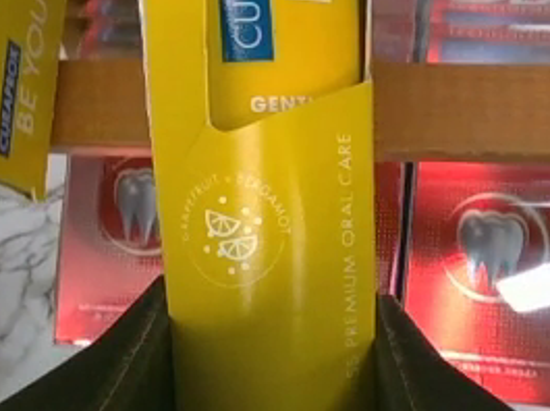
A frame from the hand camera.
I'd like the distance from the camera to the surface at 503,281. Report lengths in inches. 9.9 in
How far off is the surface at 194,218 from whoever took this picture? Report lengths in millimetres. 114 mm
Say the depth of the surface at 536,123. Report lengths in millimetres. 164 mm
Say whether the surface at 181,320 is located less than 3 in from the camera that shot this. nope
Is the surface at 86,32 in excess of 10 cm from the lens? yep
